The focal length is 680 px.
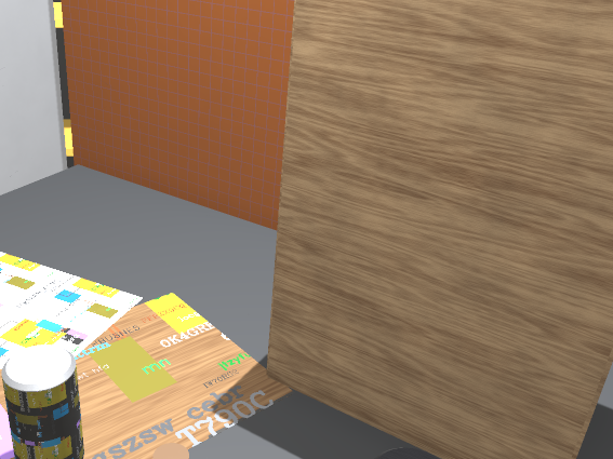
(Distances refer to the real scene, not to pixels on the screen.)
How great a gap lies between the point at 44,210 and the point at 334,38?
2.396 ft

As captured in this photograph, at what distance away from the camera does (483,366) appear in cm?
65.2

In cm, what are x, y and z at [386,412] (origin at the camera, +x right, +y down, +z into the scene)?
(8.5, 19.6, 73.2)

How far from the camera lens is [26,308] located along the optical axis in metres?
0.88

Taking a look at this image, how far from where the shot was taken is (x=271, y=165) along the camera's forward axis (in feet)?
3.61

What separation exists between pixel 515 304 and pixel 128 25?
32.63 inches

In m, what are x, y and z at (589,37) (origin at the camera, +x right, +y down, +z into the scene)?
(0.203, -0.139, 0.508)

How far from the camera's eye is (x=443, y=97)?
22.70 inches

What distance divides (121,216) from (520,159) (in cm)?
76.0

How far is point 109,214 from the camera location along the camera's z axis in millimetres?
1146

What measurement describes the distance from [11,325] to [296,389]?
0.38 m

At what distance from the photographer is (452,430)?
27.47 inches

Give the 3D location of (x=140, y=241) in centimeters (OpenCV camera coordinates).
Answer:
(-26.9, 1.9, 107.1)

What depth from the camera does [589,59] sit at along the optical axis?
20.22 inches

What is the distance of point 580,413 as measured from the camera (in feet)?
2.04

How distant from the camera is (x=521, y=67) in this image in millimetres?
538
